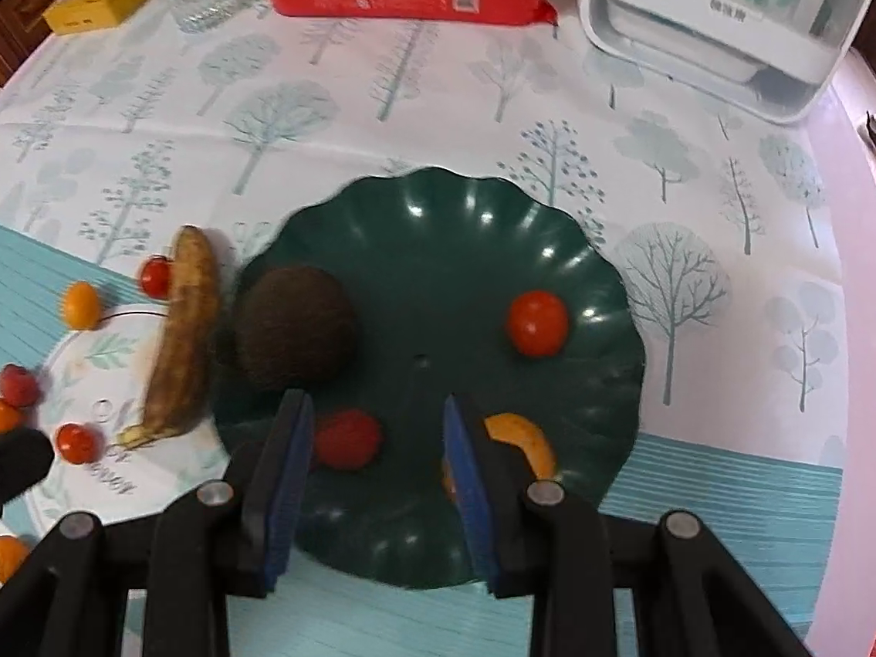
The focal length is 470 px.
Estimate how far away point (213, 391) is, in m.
0.250
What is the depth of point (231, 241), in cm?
32.4
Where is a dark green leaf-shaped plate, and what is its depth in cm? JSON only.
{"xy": [434, 252], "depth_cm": 28.8}
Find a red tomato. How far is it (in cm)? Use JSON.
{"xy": [536, 326], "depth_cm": 24.0}
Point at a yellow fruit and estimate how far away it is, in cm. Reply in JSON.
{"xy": [82, 304], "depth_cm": 28.9}
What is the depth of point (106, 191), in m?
0.366
